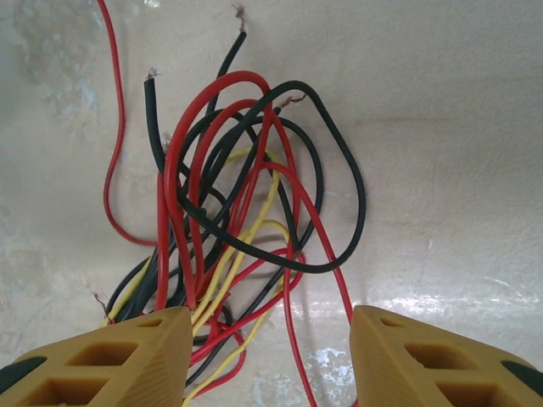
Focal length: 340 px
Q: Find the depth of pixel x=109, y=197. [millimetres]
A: 216
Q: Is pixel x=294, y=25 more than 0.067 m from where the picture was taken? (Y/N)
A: Y
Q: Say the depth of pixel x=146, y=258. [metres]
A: 0.212
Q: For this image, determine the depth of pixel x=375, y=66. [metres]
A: 0.137
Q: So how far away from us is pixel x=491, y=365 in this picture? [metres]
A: 0.062
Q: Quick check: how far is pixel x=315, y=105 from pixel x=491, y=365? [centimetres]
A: 11.5
